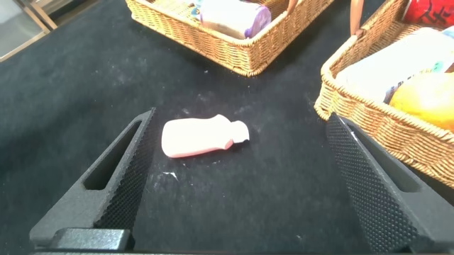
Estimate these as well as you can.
Measure the pink bottle at (194, 137) for me, longest side. Answer in metres.
Answer: about 0.118 metres
Checking: how far is the red can at (430, 13) from my camera right now in metres?
Answer: about 0.328 metres
At what distance from the camera does the pink bottle at (194, 137) appear in metres?
Answer: about 0.306 metres
Between the red can at (430, 13) and the pink bottle at (194, 137), what's the distance in metres?
Answer: about 0.380 metres
